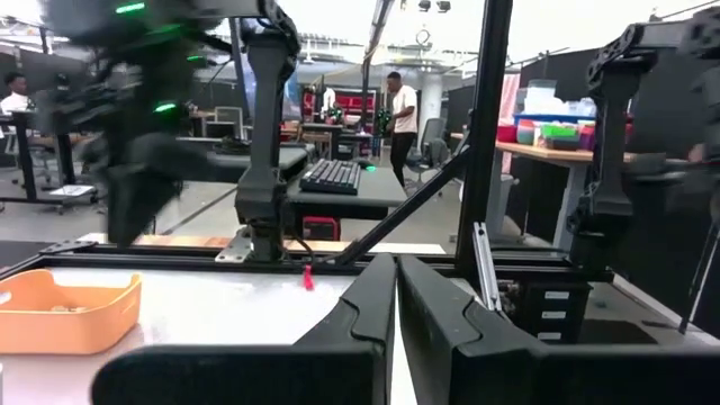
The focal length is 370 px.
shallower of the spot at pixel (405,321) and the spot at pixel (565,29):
spot at pixel (405,321)
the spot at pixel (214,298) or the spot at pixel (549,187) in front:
spot at pixel (214,298)
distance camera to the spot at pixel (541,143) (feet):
6.8
